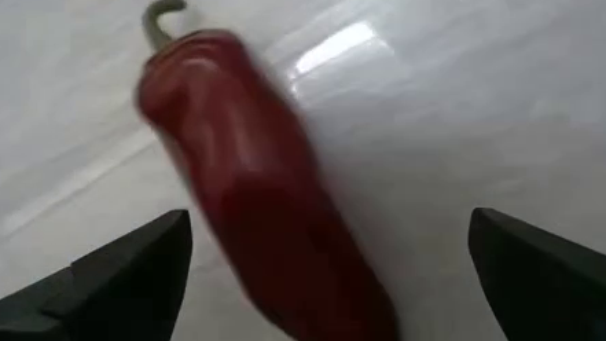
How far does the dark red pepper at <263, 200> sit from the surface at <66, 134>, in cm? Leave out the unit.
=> 8.9
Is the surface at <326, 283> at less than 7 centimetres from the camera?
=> no
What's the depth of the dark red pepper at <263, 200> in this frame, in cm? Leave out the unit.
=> 11.2
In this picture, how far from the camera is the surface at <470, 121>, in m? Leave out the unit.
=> 0.143
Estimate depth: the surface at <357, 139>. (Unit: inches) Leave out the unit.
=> 5.8
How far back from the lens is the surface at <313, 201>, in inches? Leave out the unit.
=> 4.6
